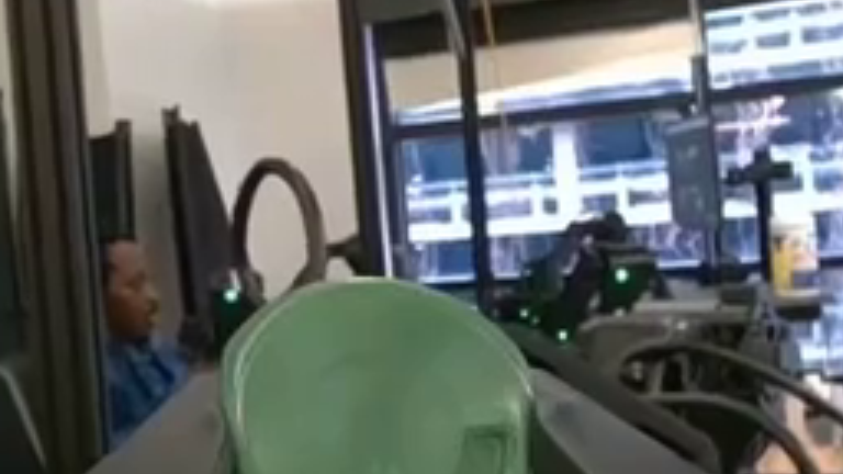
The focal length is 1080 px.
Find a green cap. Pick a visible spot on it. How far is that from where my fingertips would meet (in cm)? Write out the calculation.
Where the fingertips would meet: pixel (391, 430), depth ~ 10.9 cm
Green cap: pixel (377, 403), depth ~ 9.4 cm
Ahead = object depth - fingertip depth = 9.4 - 10.9 = -1.5 cm
Right of the fingertips ~ -0.3 cm
Down from the fingertips ~ -0.5 cm
Straight-line distance = sqrt(ahead**2 + right**2 + down**2) = sqrt((-1.5)**2 + (-0.3)**2 + (-0.5)**2) = 1.6 cm
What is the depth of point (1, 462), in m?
3.311
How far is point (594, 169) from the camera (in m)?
4.979
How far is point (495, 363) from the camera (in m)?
0.097
